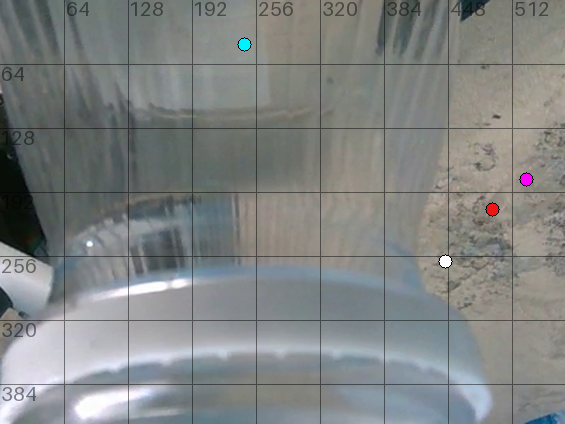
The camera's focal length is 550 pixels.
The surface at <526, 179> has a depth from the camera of 12.4 inches.
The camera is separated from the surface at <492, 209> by 13.2 inches.
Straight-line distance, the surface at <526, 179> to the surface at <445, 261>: 3.4 inches.
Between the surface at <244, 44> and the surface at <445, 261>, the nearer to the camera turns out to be the surface at <244, 44>.
